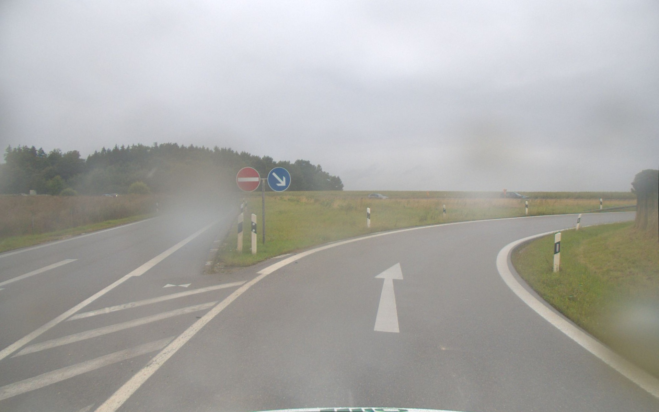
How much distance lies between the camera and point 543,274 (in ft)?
39.8

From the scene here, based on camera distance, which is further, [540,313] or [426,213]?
[426,213]

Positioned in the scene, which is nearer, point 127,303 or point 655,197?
point 127,303

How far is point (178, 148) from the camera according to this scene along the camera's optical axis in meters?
16.8

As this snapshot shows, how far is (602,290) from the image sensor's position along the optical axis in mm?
10181

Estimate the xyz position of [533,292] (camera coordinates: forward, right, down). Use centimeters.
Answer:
(1007, 362, 155)

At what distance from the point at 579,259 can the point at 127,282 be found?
1335cm

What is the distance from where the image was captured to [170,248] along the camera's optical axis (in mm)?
16015

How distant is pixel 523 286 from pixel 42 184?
15146mm

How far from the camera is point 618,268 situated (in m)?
14.2

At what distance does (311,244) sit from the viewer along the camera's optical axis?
1733cm

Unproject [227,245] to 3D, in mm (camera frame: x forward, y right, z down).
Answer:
(16724, -3258, 1236)

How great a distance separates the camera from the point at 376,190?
17415 mm

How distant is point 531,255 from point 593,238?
868cm

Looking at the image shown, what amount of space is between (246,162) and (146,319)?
11057mm

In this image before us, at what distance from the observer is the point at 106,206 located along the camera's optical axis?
139 feet

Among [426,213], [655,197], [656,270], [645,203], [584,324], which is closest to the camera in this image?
[584,324]

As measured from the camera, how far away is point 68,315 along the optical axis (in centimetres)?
709

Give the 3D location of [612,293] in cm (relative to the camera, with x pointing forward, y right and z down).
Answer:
(1003, 502, 156)

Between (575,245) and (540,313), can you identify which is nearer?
(540,313)

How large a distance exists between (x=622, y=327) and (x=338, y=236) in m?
14.3

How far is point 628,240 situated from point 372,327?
48.8 feet

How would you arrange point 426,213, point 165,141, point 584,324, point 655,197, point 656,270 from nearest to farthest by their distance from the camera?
point 584,324 < point 656,270 < point 165,141 < point 655,197 < point 426,213
